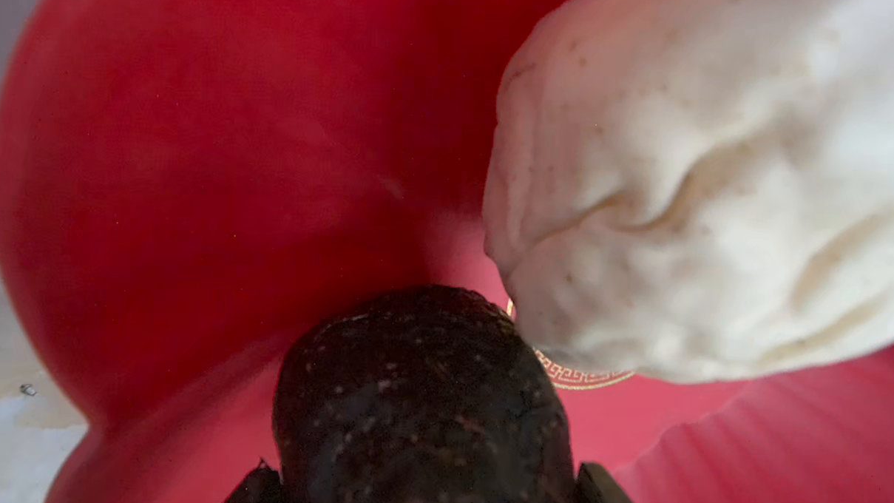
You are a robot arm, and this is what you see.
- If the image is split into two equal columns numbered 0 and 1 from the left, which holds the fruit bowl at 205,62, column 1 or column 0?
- column 0
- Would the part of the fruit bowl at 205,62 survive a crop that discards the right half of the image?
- yes
